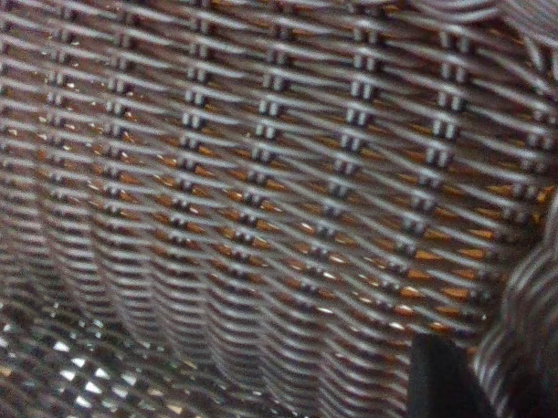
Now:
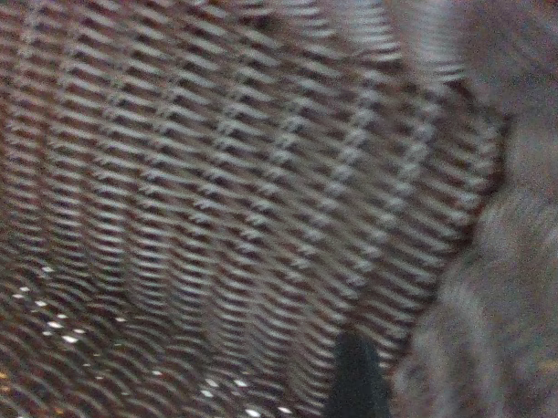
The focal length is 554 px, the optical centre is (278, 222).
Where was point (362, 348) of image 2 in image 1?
on the gripper
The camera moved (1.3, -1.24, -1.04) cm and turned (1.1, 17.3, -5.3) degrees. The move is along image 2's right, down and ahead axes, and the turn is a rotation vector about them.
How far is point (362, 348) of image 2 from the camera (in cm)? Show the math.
In image 1: it moves with the camera, so can't triangulate
Depth by eye ≈ 11.4 cm
